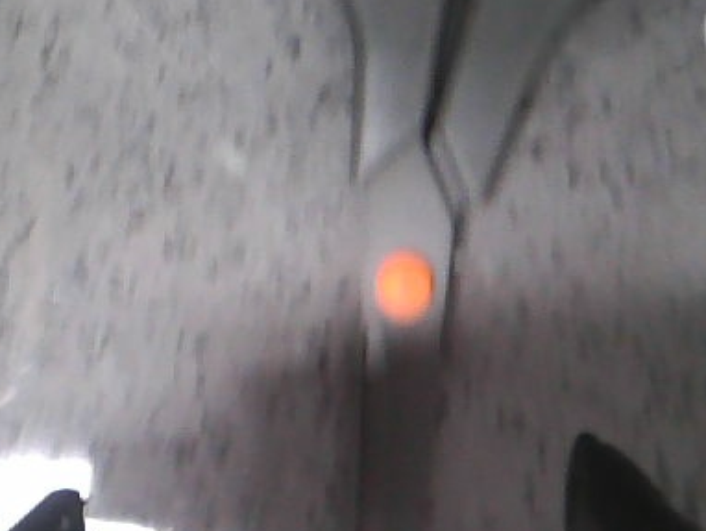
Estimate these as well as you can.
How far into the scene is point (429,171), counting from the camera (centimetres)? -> 15.8 cm
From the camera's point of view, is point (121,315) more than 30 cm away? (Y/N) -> N
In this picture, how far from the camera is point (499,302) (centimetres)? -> 16.3 cm
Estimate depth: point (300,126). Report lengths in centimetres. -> 16.4 cm
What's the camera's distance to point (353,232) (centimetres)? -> 16.4 cm
